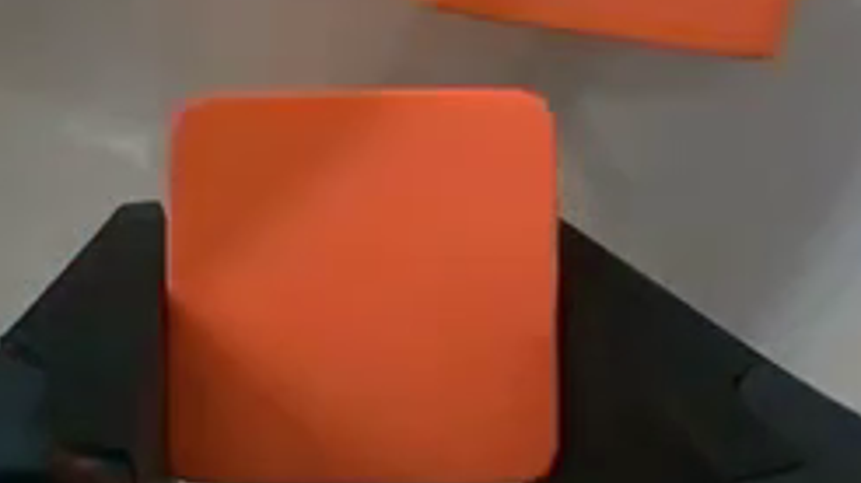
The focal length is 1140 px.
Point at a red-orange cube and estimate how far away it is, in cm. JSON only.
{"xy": [362, 292], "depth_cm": 8.5}
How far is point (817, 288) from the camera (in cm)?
14.1
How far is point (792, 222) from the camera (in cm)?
13.8
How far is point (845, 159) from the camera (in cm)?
13.5
